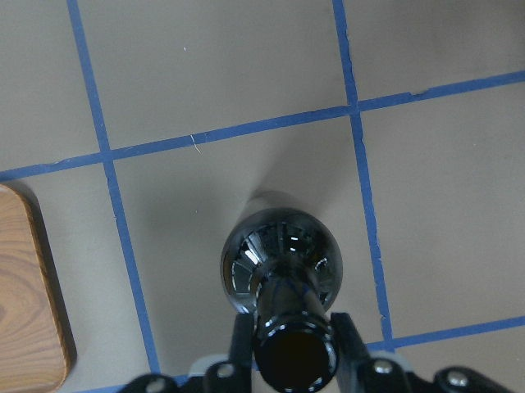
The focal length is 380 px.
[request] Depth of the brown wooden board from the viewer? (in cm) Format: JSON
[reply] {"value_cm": 39.2}
